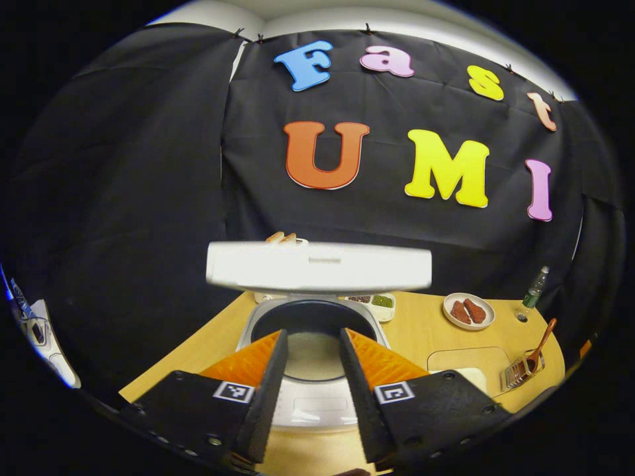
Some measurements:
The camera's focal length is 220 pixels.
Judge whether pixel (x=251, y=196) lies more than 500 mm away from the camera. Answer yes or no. Yes.
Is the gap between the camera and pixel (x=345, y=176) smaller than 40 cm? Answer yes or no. No.
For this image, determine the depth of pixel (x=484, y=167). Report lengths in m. Around 0.55 m.
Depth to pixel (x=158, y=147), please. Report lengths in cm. Around 47 cm.
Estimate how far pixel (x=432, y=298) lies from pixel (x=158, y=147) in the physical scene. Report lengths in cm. Around 107 cm.
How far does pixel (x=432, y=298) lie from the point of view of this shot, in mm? Around 606 mm.
